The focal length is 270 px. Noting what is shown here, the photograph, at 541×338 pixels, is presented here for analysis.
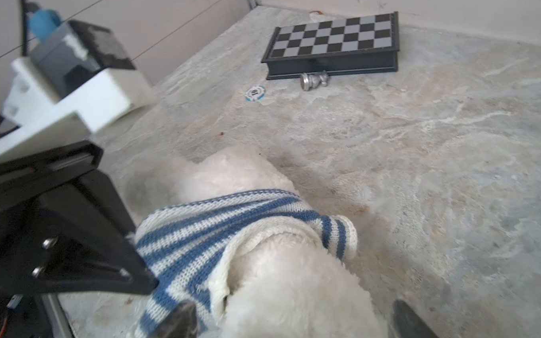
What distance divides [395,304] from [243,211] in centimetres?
13.0

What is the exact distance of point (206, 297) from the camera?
0.568 ft

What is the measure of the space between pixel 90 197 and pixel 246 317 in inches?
4.67

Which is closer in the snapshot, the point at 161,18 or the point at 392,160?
the point at 392,160

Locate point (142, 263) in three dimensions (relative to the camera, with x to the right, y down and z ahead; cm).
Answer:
(-7.8, 5.3, 17.2)

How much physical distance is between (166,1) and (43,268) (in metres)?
0.676

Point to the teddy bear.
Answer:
(281,322)

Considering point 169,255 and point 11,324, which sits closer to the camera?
point 169,255

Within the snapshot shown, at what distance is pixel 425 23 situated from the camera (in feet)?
1.705

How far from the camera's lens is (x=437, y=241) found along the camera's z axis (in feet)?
0.924

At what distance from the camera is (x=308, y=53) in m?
0.491

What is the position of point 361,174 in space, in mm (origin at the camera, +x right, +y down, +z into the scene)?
(123, 7, 355)

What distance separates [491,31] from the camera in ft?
1.480

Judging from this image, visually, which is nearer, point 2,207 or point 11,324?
point 2,207

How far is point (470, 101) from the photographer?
0.373 metres

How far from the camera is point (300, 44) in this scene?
512 millimetres

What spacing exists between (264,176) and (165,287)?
10.8 centimetres

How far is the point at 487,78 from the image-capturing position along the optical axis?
1.271 ft
